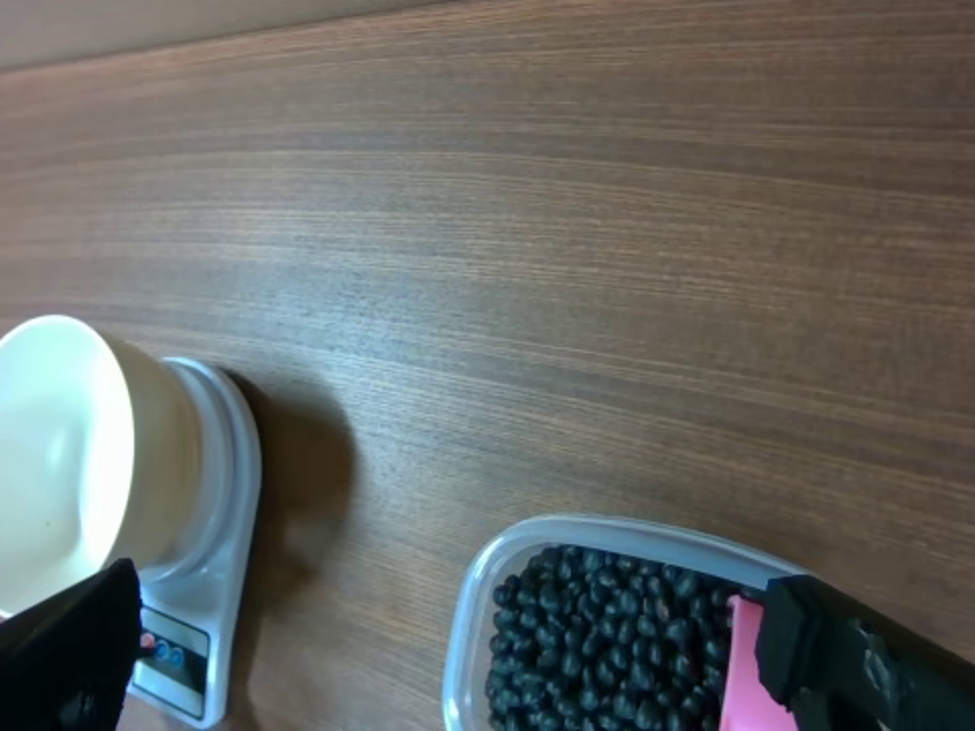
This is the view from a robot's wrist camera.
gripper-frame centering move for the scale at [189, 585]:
16.8 cm left / 22.0 cm down
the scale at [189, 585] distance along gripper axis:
23.6 cm
